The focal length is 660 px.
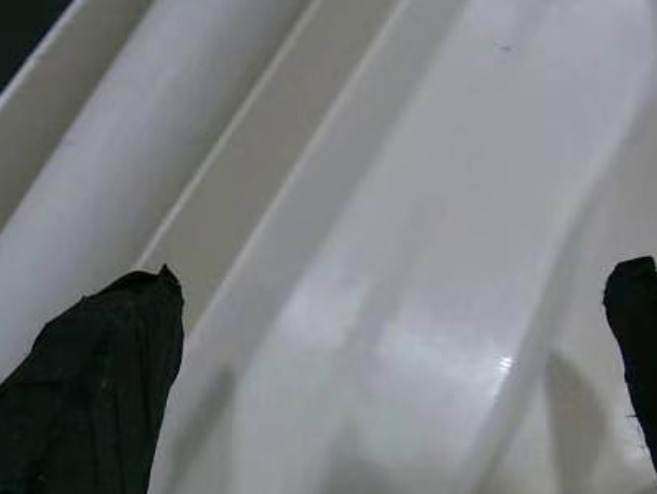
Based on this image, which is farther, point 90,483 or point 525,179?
point 525,179

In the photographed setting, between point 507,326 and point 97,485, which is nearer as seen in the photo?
point 97,485

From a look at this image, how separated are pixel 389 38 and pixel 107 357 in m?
0.12

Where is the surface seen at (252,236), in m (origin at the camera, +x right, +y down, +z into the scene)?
(-0.017, -0.002, 0.152)

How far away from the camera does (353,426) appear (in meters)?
0.14

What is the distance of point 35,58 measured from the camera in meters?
0.13

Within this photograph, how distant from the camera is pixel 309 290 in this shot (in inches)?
5.87

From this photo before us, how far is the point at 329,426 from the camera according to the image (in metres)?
0.14

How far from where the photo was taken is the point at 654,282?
90 mm

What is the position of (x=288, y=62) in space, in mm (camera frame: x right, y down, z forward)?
(-9, -41, 144)

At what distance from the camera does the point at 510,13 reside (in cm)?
16.8

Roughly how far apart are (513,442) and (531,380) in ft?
0.04

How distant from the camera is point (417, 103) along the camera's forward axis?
6.39 inches

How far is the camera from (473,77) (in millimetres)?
164

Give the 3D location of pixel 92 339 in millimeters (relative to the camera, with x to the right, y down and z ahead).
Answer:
(-27, 11, 77)

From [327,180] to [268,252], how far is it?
0.073ft

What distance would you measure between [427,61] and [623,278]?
0.284 ft

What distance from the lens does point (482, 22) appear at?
168 millimetres

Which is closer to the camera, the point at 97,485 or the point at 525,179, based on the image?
the point at 97,485

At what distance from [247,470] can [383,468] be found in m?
0.03
